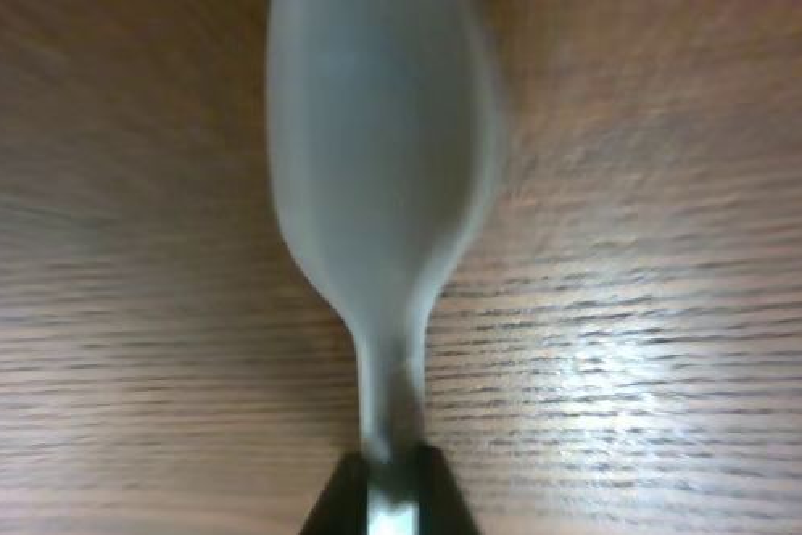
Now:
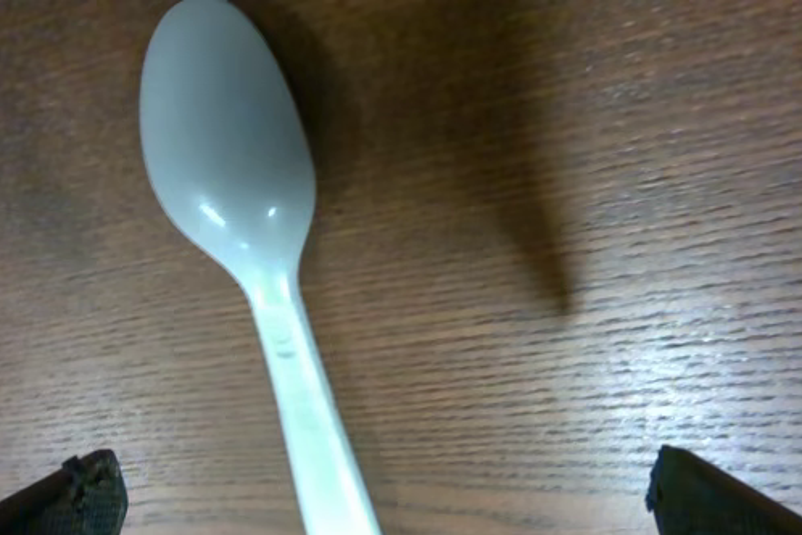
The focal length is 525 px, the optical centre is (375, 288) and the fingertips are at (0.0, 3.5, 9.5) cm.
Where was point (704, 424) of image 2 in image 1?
[682, 440]
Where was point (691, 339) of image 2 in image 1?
[683, 333]
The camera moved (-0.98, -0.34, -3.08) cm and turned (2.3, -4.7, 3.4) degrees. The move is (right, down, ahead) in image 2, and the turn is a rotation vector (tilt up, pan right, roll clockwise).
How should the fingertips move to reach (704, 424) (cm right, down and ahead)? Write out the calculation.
In image 1: (682, 440)
Lens distortion: small
Without the rotation = (682, 440) rotated by (-2.3, 4.7, -3.4) degrees = (757, 451)
Shift in x = 757 - 704 = 53 px
Pixels from centre = 757 - 375 = 382 px
Depth = (focal length * move right - pixels from centre * move ahead) / shift = (525 * (-0.98) - 382 * (-3.08)) / 53 = (-514.5 - (-1176.56)) / 53 = 662.06 / 53 = 12.5 cm
Right of the camera = (x - centre x) * depth / focal length = (704 - 375) * 12.5 / 525 = 7.8 cm
Down from the camera = (y - centre y) * depth / focal length = (424 - 288) * 12.5 / 525 = 3.2 cm
Offset = (right, down, depth) - fingertips = (7.8, 3.2, 12.5) - (0.0, 3.5, 9.5) = (7.8, -0.3, 3.0) cm
If I closed now, would that point be between the fingertips? no
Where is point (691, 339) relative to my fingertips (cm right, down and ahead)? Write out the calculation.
In image 1: (683, 333)
Lens distortion: small
Without the rotation = (683, 333) rotated by (-2.3, 4.7, -3.4) degrees = (748, 337)
Shift in x = 748 - 691 = 57 px
Pixels from centre = 748 - 375 = 373 px
Depth = (focal length * move right - pixels from centre * move ahead) / shift = (525 * (-0.98) - 373 * (-3.08)) / 57 = (-514.5 - (-1148.84)) / 57 = 634.34 / 57 = 11.1 cm
Right of the camera = (x - centre x) * depth / focal length = (691 - 375) * 11.1 / 525 = 6.7 cm
Down from the camera = (y - centre y) * depth / focal length = (339 - 288) * 11.1 / 525 = 1.1 cm
Offset = (right, down, depth) - fingertips = (6.7, 1.1, 11.1) - (0.0, 3.5, 9.5) = (6.7, -2.4, 1.6) cm
If I closed now, would that point be between the fingertips? no
